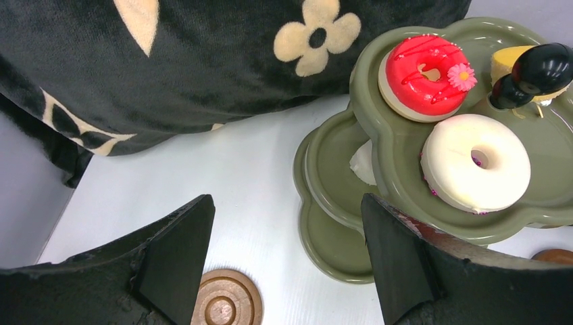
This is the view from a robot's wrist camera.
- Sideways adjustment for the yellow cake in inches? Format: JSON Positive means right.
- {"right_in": 6.6}
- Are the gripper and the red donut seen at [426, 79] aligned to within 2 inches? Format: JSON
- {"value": false}
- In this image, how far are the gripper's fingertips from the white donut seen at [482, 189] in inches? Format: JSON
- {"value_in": 5.0}
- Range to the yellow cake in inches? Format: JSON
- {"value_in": 8.8}
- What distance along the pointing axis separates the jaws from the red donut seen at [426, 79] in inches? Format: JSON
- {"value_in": 3.7}
